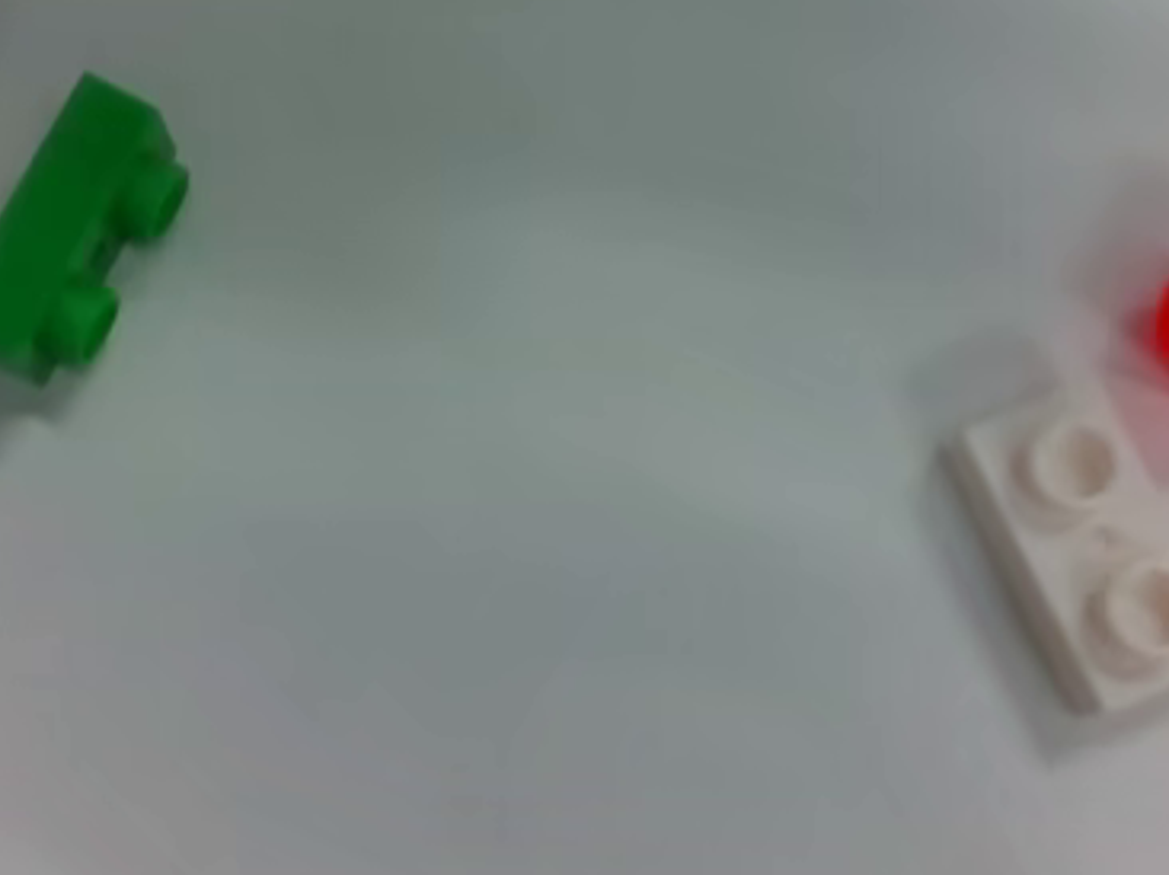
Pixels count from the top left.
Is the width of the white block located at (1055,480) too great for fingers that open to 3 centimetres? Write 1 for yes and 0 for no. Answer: 0
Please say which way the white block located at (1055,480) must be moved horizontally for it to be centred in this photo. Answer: Left.
